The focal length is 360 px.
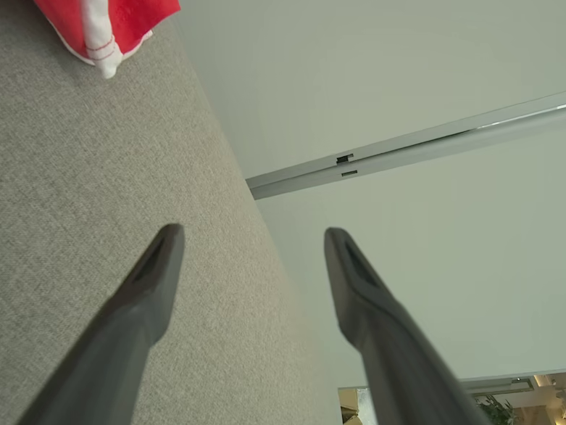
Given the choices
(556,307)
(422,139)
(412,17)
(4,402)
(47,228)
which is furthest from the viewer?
(556,307)

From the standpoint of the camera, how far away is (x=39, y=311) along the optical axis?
0.14 m

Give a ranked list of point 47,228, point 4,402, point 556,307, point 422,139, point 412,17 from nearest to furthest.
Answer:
point 4,402 < point 47,228 < point 412,17 < point 422,139 < point 556,307

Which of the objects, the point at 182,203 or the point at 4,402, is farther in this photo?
the point at 182,203

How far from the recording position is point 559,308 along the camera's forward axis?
3.309ft

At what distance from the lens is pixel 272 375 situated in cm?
35.5

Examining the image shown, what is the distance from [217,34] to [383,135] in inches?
14.41

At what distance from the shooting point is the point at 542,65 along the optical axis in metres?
0.62

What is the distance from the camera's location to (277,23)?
0.58 metres

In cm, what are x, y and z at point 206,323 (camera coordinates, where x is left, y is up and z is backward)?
(5.7, -8.2, -25.8)

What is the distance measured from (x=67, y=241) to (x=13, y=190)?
33 mm

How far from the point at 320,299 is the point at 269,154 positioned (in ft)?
1.64

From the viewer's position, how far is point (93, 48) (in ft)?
0.55

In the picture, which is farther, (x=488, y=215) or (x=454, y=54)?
(x=488, y=215)

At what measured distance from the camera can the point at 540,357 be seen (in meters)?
1.16

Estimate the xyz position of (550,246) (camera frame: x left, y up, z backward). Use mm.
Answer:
(-620, -81, -884)

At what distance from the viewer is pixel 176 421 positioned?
203 mm

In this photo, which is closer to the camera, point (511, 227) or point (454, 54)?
point (454, 54)

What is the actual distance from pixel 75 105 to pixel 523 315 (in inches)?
47.18

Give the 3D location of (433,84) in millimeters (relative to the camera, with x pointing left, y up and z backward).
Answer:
(-260, 223, -653)

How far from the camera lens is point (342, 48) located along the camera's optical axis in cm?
60.8

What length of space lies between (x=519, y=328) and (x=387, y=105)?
0.81m

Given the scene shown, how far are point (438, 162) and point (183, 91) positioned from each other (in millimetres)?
595
